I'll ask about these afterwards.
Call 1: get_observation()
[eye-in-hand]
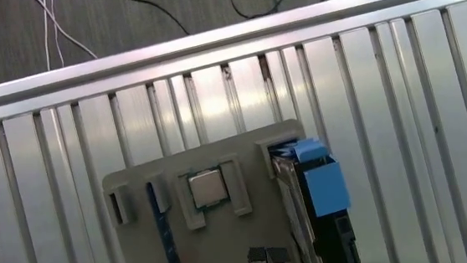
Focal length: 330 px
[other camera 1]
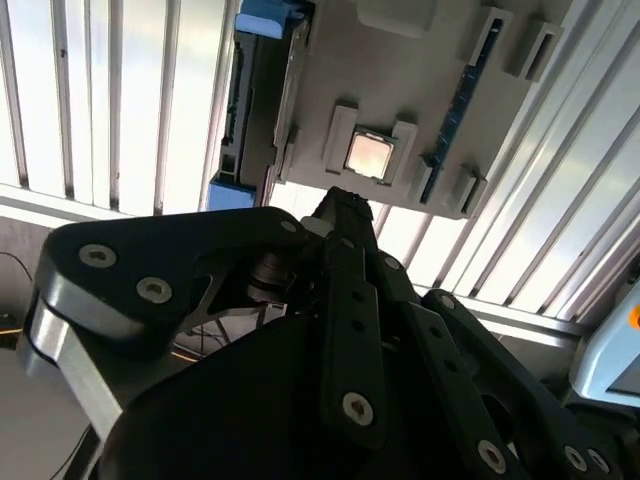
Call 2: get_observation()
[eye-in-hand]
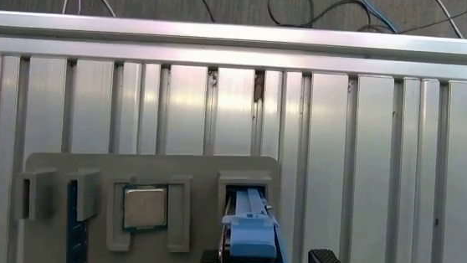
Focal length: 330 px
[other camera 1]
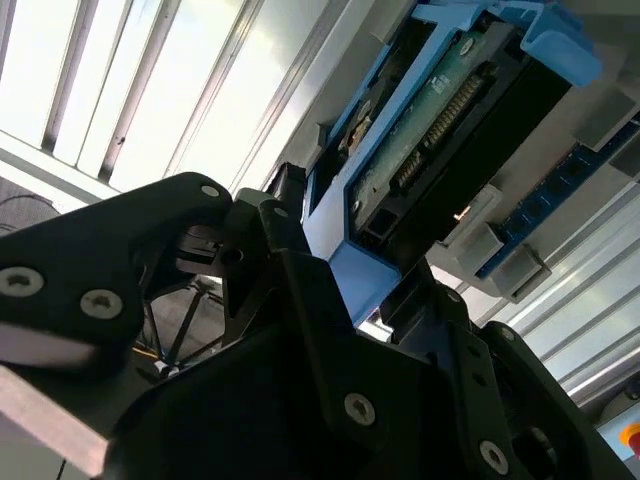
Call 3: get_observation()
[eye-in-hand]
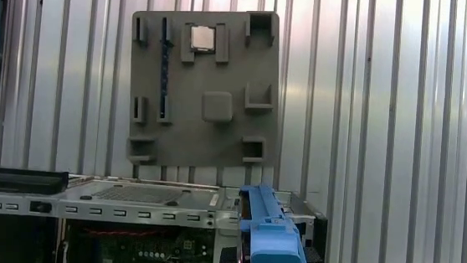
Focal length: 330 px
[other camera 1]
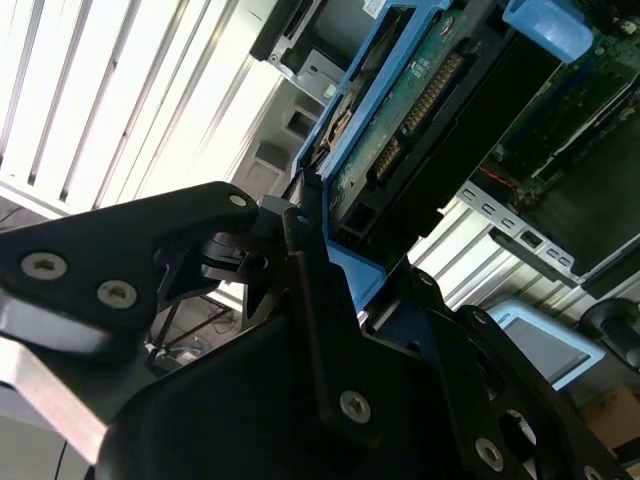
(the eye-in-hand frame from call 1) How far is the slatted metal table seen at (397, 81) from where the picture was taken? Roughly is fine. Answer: 35 centimetres
